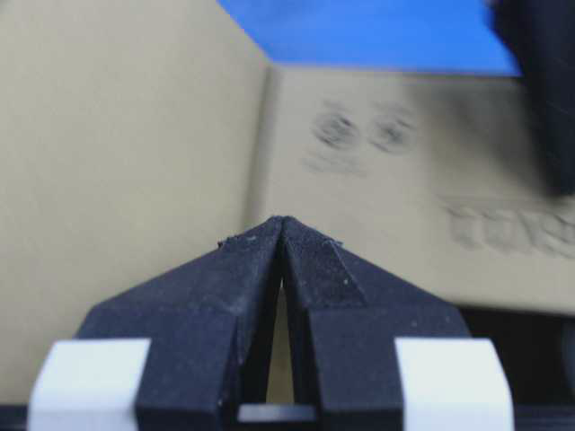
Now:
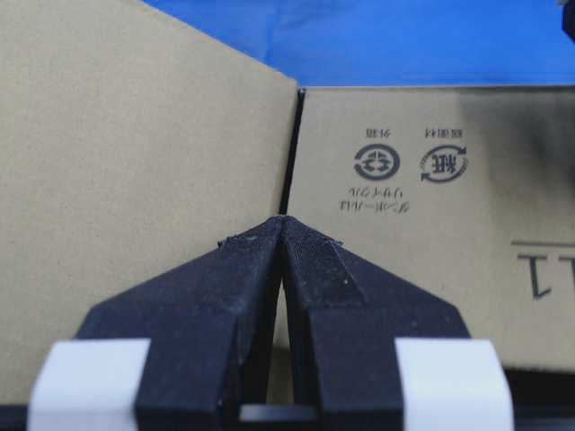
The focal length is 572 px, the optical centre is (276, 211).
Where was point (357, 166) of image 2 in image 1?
[316, 130]
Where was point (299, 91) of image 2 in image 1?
[271, 69]
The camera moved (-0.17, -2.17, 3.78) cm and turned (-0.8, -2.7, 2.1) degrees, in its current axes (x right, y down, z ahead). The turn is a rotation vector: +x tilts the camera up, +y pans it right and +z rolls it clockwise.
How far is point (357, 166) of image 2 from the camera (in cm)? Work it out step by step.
Match in image 1: (316, 130)
Lens distortion: small
Without the rotation = (316, 130) rotated by (0.8, 2.7, -2.1) degrees = (340, 120)
Parallax in y = 120 - 166 = -46 px
Pixels from centre = 120 - 211 = -91 px
Depth = (focal length * move down - pixels from centre * move ahead) / parallax = (572 * (-2.17) - (-91) * 3.78) / (-46) = (-1241.24 - (-343.98)) / (-46) = -897.26 / (-46) = 19.5 cm
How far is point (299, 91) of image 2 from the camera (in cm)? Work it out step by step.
Match in image 1: (271, 69)
Lens distortion: small
Without the rotation = (271, 69) rotated by (0.8, 2.7, -2.1) degrees = (293, 60)
Parallax in y = 60 - 91 = -31 px
Pixels from centre = 60 - 211 = -151 px
Depth = (focal length * move down - pixels from centre * move ahead) / parallax = (572 * (-2.17) - (-151) * 3.78) / (-31) = (-1241.24 - (-570.78)) / (-31) = -670.46 / (-31) = 21.6 cm
